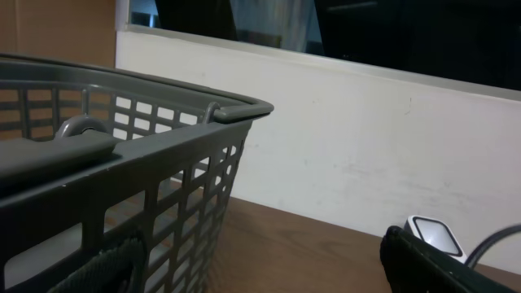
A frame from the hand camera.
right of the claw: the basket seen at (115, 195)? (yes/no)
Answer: No.
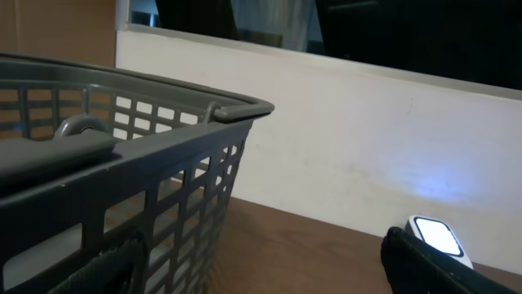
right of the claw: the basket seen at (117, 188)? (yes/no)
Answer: No.
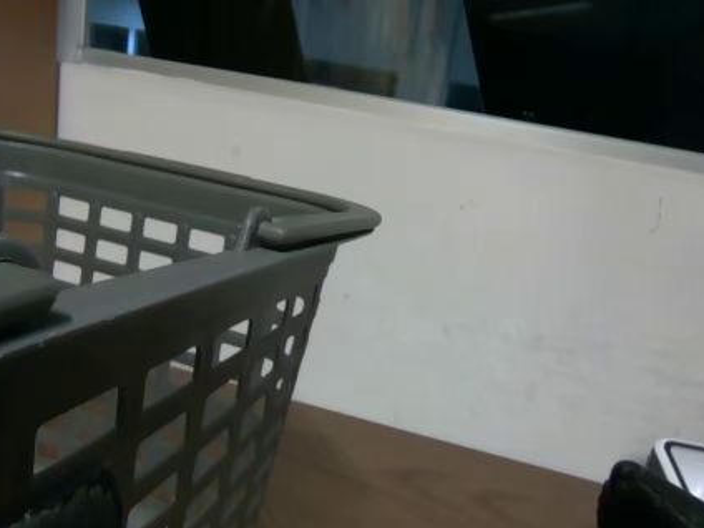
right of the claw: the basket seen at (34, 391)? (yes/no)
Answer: No.
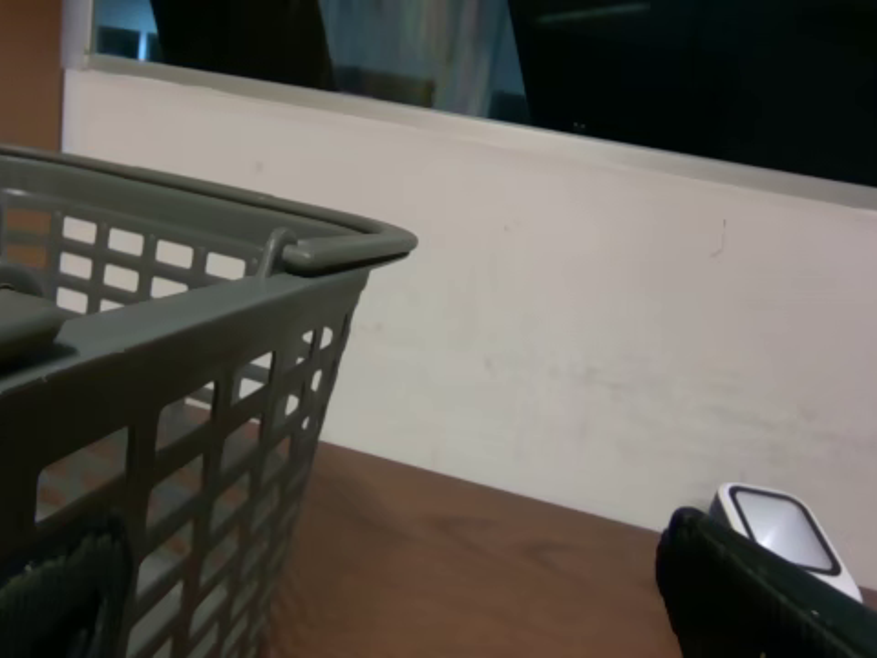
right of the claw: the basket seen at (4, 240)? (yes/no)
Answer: No.
